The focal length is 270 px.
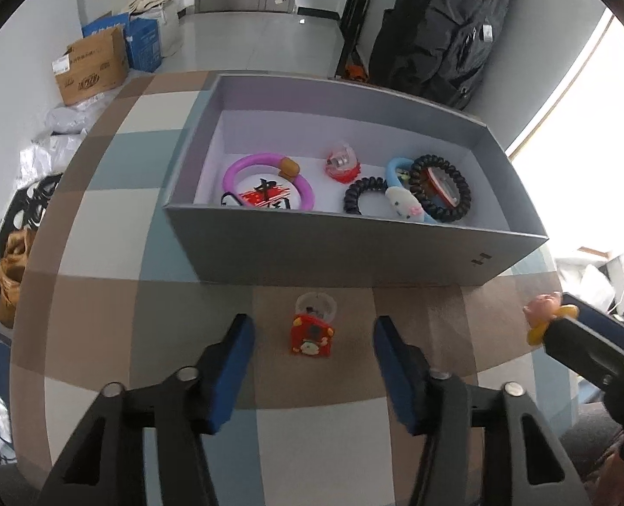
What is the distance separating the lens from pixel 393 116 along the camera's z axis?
149 mm

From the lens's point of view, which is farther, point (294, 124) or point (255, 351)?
point (294, 124)

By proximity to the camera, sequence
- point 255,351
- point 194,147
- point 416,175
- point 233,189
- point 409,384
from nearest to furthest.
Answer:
point 409,384 < point 194,147 < point 255,351 < point 233,189 < point 416,175

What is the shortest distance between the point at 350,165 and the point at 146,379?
0.546 feet

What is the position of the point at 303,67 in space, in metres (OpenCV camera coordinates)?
(-0.039, -0.882, 1.058)

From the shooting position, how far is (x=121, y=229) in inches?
5.16

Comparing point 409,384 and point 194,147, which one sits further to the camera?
point 194,147

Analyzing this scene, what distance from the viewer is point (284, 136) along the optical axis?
0.160 meters

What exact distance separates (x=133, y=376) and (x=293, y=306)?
0.090m

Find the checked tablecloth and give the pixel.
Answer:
(107, 220)

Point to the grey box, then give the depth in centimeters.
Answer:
(347, 251), 10.4 centimeters

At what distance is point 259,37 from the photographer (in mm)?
1205

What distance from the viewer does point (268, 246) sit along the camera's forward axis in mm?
98

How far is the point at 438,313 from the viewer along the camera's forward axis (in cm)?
14.3

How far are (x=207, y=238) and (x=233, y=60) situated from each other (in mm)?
1349

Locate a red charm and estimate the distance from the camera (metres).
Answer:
(312, 336), 0.111 metres

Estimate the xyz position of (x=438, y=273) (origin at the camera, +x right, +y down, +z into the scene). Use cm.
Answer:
(6.7, 1.1, 13.1)

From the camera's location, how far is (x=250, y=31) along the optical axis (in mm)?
1254

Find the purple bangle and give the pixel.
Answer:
(269, 181)

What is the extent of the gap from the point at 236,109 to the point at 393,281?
5.28 inches

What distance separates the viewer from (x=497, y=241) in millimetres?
102
